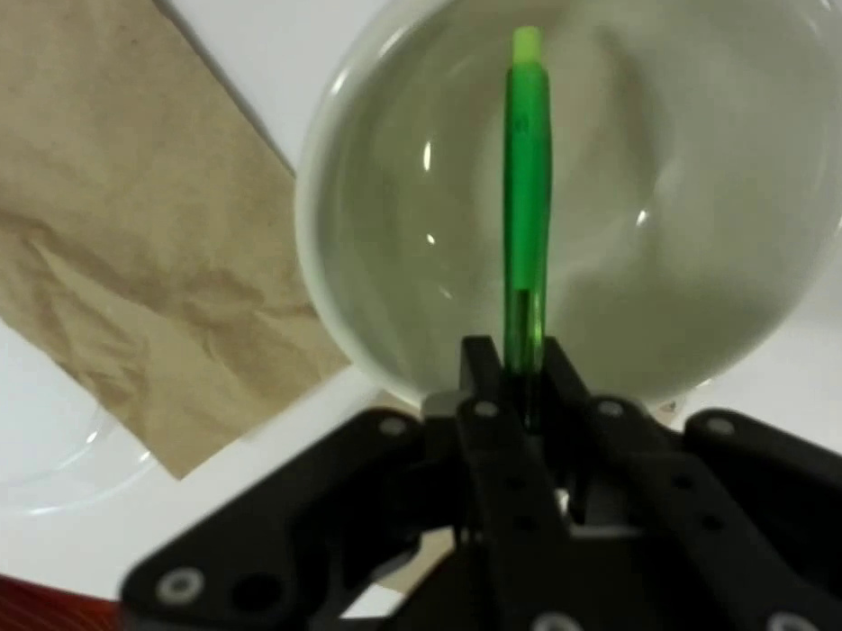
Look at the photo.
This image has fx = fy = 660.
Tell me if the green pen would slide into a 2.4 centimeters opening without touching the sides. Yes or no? yes
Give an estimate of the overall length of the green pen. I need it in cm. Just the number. 8.1
